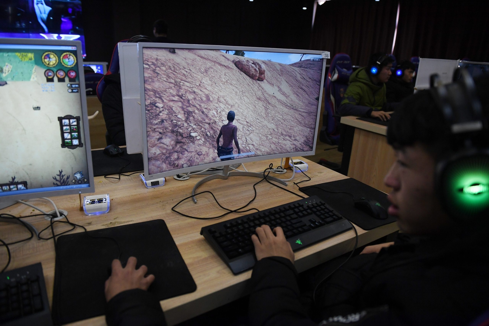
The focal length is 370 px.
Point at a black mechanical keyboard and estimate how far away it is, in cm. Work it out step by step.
Pixel: (285, 216)
Opposite edges: (210, 244), (340, 215)
Span in pixels = √((340 − 210)² + (244 − 215)²) = 133 px
Physical span ≈ 40.1 cm
Depth = focal length × physical span / span in pixels = 370 × 40.1 / 133 = 111.6 cm
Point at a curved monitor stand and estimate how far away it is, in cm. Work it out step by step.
Pixel: (231, 174)
Opposite edges: (193, 185), (286, 183)
Span in pixels = √((286 − 193)² + (185 − 183)²) = 93 px
Physical span ≈ 37.6 cm
Depth = focal length × physical span / span in pixels = 370 × 37.6 / 93 = 149.6 cm
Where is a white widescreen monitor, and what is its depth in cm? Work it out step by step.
Pixel: (218, 91)
Opposite edges: (142, 113), (321, 95)
Span in pixels = √((321 − 142)² + (113 − 95)²) = 180 px
Physical span ≈ 62.7 cm
Depth = focal length × physical span / span in pixels = 370 × 62.7 / 180 = 128.9 cm
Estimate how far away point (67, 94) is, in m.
1.007
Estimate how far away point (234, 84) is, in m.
1.281
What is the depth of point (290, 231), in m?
1.099
